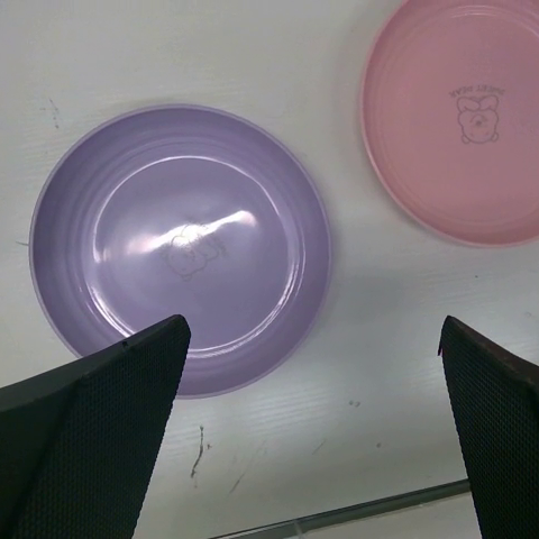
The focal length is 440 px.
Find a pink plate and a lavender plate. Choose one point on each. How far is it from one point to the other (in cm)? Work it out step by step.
Pink plate: pixel (491, 103), depth ~ 33.9 cm
Lavender plate: pixel (179, 210), depth ~ 31.5 cm
Gap in the image plane ~ 24.8 cm
Depth gap = 33.9 - 31.5 = 2.4 cm
Total distance = sqrt(gap in the image plane**2 + depth gap**2) = sqrt(24.8**2 + 2.4**2) = 24.9 cm
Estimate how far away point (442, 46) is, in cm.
33.1
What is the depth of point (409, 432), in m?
0.35
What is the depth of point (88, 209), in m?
0.31
